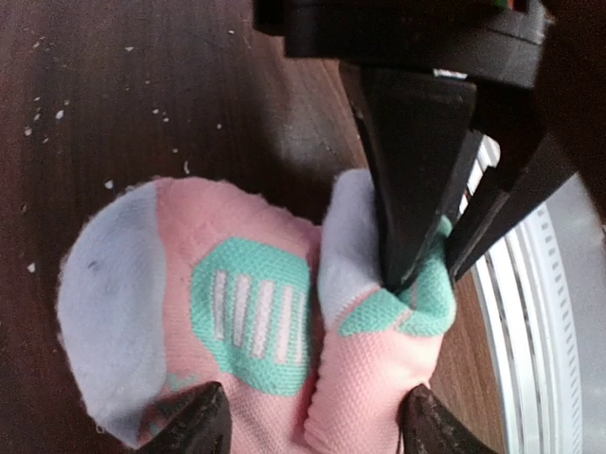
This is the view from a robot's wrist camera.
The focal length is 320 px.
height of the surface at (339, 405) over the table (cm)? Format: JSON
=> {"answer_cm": 3.5}
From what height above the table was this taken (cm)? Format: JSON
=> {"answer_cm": 11.3}
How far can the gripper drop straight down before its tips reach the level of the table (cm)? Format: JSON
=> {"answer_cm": 1.9}
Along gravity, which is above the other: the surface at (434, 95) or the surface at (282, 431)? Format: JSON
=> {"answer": "surface at (434, 95)"}
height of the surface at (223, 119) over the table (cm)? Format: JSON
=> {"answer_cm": 0.0}
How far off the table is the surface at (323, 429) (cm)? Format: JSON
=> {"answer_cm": 3.0}
